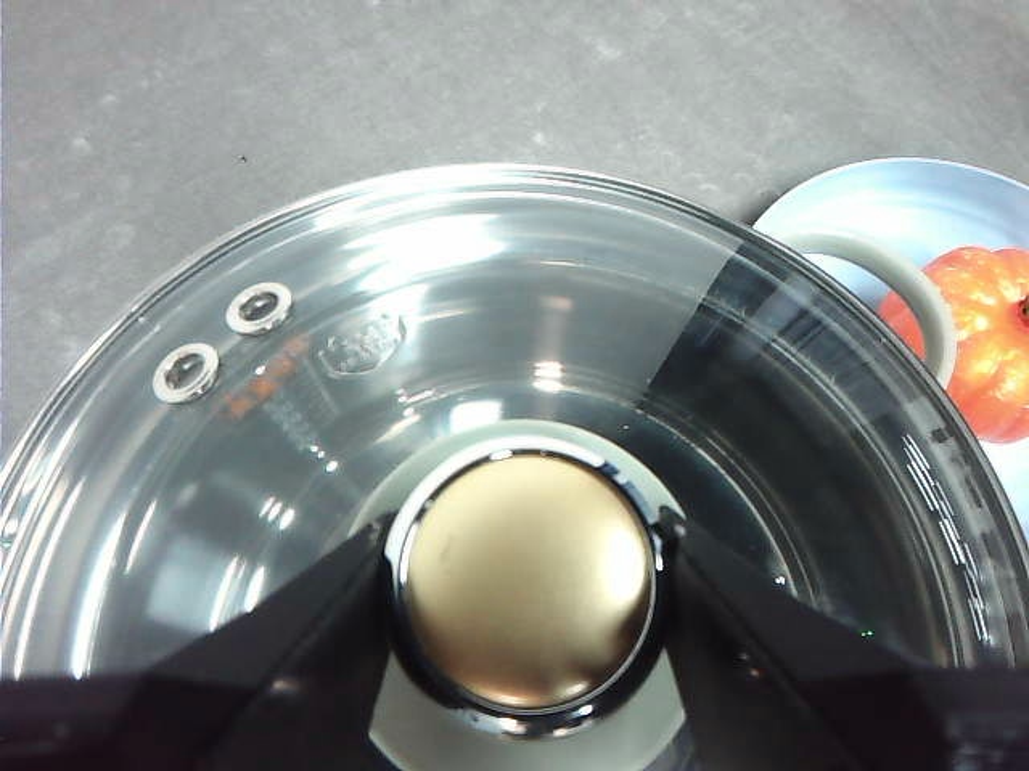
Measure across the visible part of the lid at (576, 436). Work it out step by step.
True size ≈ 21.3 cm
Edges: (26, 436), (970, 436)
Size in the image = 970 − 26 = 944 px
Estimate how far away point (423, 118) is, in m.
0.41
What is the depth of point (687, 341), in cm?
19.2
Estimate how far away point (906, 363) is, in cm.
17.8
